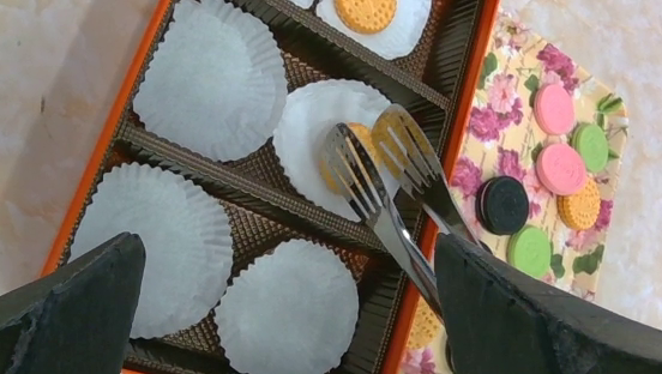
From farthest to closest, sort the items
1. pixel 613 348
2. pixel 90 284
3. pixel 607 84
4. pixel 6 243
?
pixel 607 84 > pixel 6 243 > pixel 90 284 > pixel 613 348

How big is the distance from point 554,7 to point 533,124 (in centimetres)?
11.8

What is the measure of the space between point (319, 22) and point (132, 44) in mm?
111

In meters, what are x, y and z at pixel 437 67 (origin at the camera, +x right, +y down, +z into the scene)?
(0.076, -0.087, 0.383)

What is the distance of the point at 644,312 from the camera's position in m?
0.530

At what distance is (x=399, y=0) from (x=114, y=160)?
235 millimetres

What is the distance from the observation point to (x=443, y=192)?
321 millimetres

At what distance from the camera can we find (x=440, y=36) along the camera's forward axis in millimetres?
393

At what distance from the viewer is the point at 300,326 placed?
324 millimetres

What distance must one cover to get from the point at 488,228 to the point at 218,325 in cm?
22.8

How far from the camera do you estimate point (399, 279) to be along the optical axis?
32.6 cm

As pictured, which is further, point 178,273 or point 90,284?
point 178,273

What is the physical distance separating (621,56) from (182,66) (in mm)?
443

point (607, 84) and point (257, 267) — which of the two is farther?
point (607, 84)

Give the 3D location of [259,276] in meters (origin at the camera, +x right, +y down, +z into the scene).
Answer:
(-0.043, 0.053, 0.308)

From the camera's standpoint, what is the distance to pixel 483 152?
423 mm

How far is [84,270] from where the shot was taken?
10.8 centimetres

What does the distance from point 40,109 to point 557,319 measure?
0.272 metres

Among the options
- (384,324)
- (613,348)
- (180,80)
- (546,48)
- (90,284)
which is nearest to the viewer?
(613,348)

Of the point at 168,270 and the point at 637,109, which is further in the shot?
the point at 637,109

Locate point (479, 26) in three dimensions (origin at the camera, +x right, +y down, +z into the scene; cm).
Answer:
(10.2, -11.2, 36.9)

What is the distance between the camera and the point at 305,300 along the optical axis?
1.074 feet

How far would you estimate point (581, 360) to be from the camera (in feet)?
0.257
